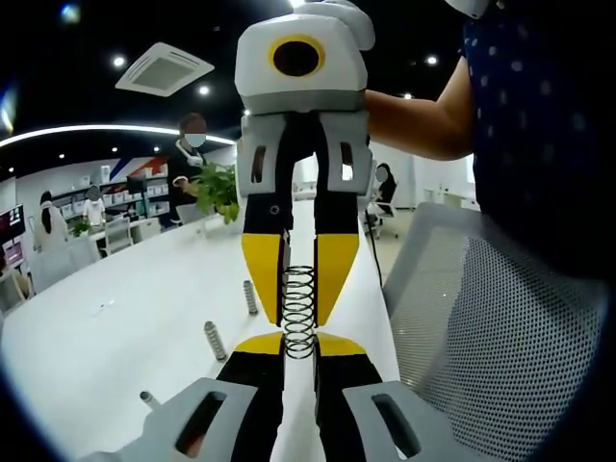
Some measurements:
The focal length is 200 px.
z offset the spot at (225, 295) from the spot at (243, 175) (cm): 25.5
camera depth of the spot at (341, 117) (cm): 11.4
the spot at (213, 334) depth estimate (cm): 19.8
